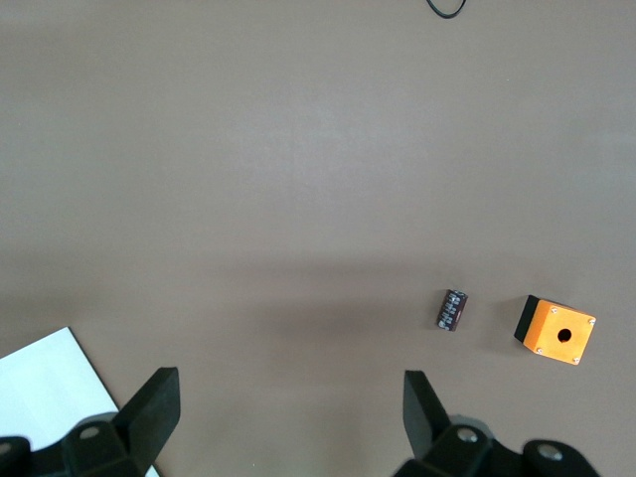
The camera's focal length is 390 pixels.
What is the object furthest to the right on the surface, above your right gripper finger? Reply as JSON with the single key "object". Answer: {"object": "orange and black box with a round hole"}
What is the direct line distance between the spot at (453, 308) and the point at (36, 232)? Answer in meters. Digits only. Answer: 0.687
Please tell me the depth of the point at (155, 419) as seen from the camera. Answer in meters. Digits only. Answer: 0.128
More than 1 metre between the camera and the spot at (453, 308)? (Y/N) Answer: N.
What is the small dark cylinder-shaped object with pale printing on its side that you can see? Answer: It looks like an electronic component, probably a capacitor.
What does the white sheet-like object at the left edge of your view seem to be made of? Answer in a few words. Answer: Possibly paper or smooth board
